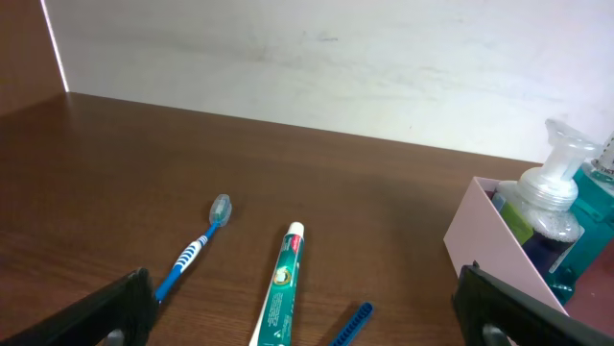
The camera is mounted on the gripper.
If the teal Colgate toothpaste tube and the blue bottle seen at (591, 210) swapped places, which one would move rightward in the picture, the teal Colgate toothpaste tube or the blue bottle seen at (591, 210)?
The teal Colgate toothpaste tube
If you cropped rows off the bottom of the photo one at a time, which of the teal Colgate toothpaste tube or the blue bottle seen at (591, 210) would disappear first?
The teal Colgate toothpaste tube
Sweeping a sheet leftward across the whole view, which ends up covered last: the blue bottle seen at (591, 210) or the teal Colgate toothpaste tube?
The teal Colgate toothpaste tube
